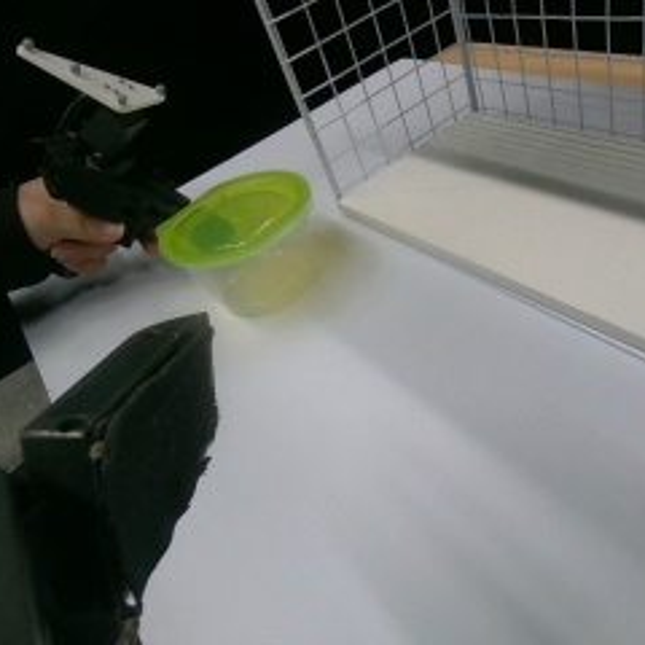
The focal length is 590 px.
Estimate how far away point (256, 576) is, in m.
0.255
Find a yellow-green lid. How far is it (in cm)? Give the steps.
Position in the image: (245, 210)
Edge pixels: (166, 254), (307, 184)
Apparent size = √((307 − 166)² + (254 − 184)²) = 157 px
Physical size ≈ 10.6 cm
Distance from the camera = focal length × physical size ÷ apparent size = 590 × 10.6 ÷ 157 = 39.8 cm
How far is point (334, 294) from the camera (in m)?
0.393
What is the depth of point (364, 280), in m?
0.393
